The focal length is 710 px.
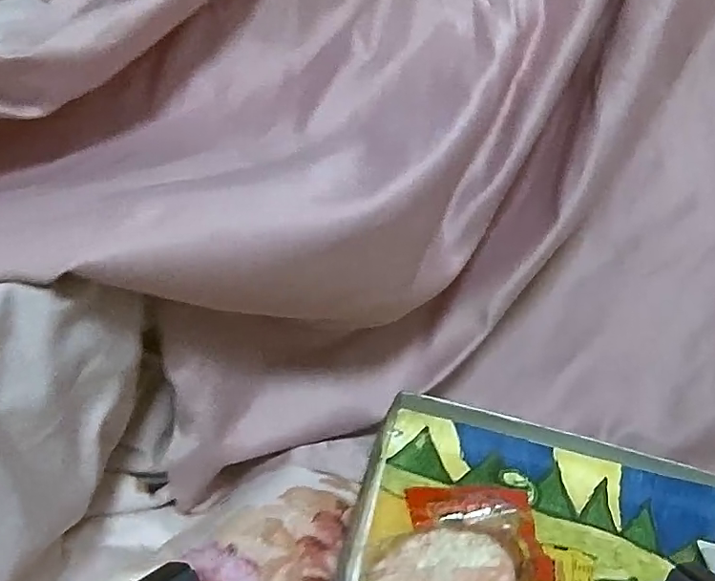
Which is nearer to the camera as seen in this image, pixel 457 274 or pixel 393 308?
pixel 393 308

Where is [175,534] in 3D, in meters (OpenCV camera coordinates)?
(-0.118, 0.150, 0.422)

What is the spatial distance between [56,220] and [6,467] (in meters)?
0.117

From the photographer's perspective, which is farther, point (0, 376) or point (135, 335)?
point (135, 335)

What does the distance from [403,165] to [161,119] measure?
189mm

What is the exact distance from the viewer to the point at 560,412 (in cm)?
57.3

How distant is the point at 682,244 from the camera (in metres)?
0.539

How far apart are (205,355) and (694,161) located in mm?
408

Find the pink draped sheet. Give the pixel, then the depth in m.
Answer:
(521, 122), 0.438 m

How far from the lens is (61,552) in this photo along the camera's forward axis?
0.369 metres

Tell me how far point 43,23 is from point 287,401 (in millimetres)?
304

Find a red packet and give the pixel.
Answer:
(464, 509)

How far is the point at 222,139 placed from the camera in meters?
0.463

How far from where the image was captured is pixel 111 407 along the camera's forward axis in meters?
0.365

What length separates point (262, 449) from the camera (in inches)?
17.28

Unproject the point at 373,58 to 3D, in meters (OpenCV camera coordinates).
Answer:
(0.008, -0.155, 0.460)

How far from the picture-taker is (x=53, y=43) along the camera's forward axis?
0.384 metres

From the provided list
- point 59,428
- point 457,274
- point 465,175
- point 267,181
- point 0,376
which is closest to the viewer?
point 0,376

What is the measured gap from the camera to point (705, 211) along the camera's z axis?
53.2 centimetres
